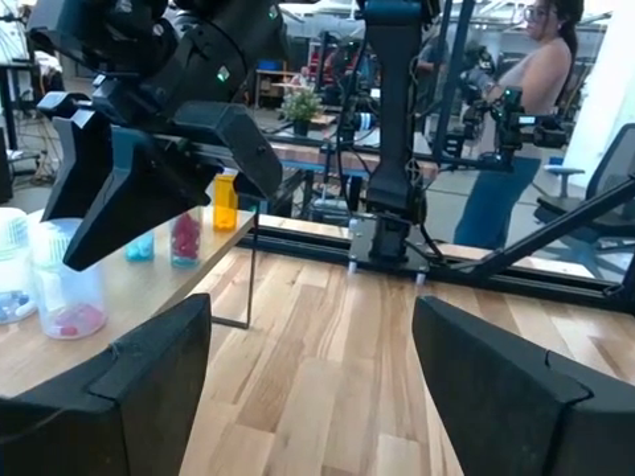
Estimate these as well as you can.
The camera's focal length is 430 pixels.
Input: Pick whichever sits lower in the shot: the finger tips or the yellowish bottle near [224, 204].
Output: the finger tips
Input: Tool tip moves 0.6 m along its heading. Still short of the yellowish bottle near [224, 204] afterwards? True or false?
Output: false
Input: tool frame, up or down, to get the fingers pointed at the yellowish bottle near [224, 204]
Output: down
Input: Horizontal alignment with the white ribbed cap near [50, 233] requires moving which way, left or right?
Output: left
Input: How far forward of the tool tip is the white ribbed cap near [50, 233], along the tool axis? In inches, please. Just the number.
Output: 4.8
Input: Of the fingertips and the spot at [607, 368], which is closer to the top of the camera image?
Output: the fingertips
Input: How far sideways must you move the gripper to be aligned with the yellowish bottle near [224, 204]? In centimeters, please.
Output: left: 6.6
